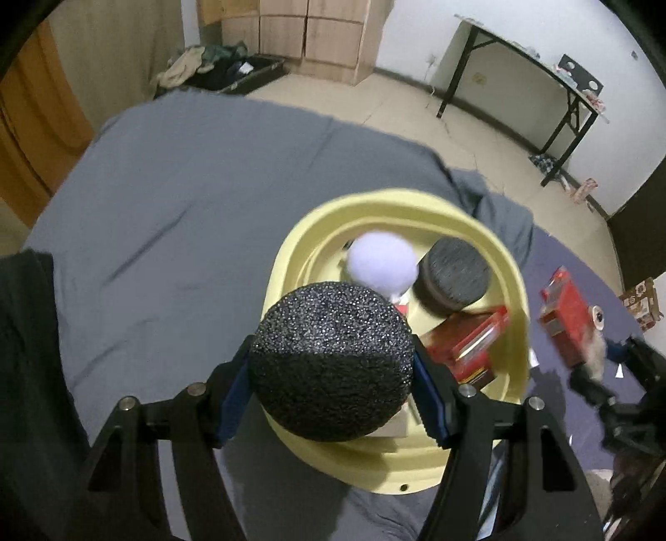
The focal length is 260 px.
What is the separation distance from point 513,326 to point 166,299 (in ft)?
1.175

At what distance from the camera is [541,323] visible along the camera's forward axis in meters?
0.247

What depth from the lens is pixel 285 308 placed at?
0.333 feet

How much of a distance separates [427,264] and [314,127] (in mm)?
257

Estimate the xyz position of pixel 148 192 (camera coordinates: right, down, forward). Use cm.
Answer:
(-23.7, -10.6, 26.5)

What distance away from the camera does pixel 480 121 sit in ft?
5.050

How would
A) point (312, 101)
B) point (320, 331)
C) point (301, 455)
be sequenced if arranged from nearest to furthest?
point (320, 331) < point (301, 455) < point (312, 101)

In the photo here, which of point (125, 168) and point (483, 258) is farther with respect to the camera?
point (125, 168)

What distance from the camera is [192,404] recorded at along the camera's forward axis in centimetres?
6.5

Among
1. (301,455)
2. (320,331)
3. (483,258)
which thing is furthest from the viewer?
(483,258)

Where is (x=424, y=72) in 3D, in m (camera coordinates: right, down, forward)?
(0.796, -1.620, 1.454)

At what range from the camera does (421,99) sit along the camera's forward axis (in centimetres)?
149.7

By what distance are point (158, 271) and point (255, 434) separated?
192 mm

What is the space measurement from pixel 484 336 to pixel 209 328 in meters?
0.231

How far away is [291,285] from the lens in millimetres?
203

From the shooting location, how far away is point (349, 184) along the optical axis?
0.290 meters

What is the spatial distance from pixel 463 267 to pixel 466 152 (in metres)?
1.489

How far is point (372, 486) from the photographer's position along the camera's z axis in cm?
12.9

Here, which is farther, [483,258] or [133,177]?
[133,177]

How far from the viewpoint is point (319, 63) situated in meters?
1.324

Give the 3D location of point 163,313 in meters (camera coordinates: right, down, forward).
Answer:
(-0.163, 0.041, 0.215)

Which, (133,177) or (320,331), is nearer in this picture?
(320,331)

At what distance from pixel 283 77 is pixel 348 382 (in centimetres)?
199.4
